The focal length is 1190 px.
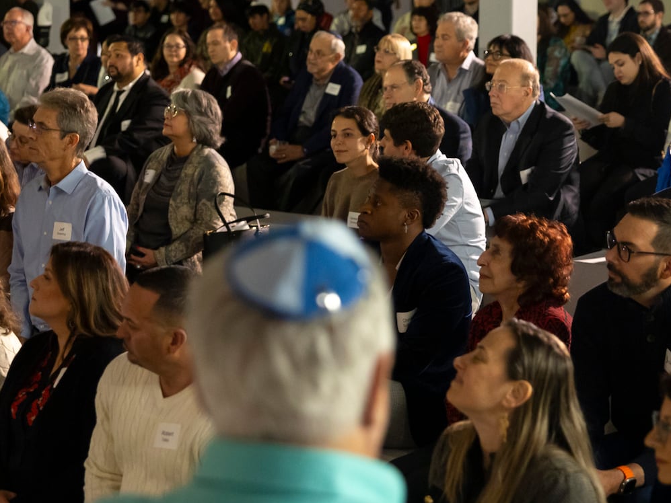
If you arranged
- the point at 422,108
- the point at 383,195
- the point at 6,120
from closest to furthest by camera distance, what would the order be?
the point at 383,195
the point at 422,108
the point at 6,120

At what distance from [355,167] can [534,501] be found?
3.01 metres

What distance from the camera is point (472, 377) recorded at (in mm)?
2316

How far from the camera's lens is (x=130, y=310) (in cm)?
276

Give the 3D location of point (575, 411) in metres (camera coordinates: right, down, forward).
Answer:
(0.46, 0.31, 2.32)

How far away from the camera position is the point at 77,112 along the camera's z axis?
4509 mm

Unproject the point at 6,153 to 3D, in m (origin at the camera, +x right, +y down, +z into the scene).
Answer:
(-1.30, -0.39, 4.67)

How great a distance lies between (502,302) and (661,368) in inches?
18.1

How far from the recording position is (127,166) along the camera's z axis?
6176 millimetres

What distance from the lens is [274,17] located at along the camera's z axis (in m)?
11.8

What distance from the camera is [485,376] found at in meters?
2.31

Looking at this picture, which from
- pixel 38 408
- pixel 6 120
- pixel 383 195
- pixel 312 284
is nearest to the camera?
pixel 312 284

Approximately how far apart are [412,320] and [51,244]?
149 cm

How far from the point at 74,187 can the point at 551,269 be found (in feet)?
6.41

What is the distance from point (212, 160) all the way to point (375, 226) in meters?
1.50

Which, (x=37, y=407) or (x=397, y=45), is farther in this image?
(x=397, y=45)

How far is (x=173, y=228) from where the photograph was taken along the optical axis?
17.1ft

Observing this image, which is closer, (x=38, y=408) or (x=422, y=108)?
(x=38, y=408)

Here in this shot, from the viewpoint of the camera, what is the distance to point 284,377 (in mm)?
801

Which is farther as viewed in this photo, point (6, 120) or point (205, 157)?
point (6, 120)

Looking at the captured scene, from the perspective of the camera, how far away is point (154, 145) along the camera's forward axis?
6.30m

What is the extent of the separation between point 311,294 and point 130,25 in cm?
1127

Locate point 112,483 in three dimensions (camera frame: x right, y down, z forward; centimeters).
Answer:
(-54, 56, 284)
